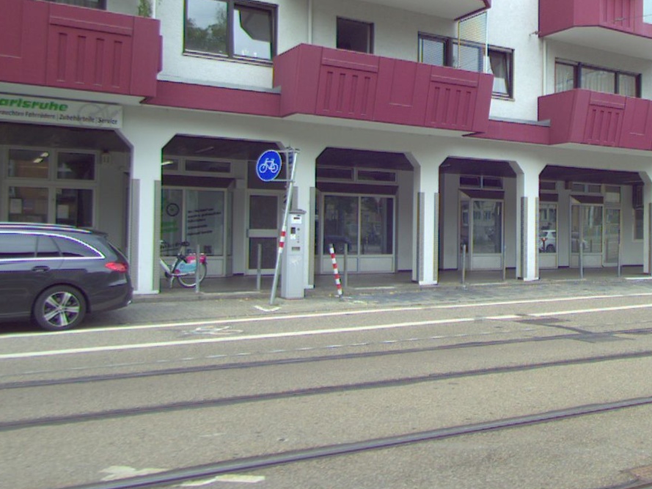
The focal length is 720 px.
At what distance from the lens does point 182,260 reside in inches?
600

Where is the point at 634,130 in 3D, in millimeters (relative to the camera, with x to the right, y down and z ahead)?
(8208, -2888, 18221)

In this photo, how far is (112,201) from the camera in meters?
17.8

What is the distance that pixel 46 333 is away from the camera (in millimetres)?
10487

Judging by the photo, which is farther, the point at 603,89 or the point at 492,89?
the point at 603,89

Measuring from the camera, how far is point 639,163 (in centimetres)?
2019

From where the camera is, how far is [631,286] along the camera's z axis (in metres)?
16.8

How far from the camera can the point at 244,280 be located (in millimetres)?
16008

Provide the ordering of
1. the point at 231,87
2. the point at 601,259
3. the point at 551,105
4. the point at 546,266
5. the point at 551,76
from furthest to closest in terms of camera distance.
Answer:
the point at 601,259, the point at 546,266, the point at 551,76, the point at 551,105, the point at 231,87

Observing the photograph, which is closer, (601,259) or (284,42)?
(284,42)

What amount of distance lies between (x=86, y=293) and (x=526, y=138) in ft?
37.9

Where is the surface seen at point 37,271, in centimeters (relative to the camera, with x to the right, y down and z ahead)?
(-401, 35, 1081)

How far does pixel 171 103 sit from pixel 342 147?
4.04 m

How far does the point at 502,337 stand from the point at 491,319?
1.63m

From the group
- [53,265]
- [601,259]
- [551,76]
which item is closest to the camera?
[53,265]

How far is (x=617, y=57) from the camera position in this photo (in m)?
19.6

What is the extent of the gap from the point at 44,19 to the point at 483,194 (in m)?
14.0

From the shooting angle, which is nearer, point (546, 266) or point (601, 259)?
point (546, 266)

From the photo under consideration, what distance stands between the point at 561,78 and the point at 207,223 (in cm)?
1014

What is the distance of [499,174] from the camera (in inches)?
904

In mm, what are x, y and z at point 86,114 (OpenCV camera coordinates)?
(-4264, -2287, 13624)

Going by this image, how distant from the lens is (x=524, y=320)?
34.4 ft

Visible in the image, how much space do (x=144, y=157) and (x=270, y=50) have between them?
11.0 feet
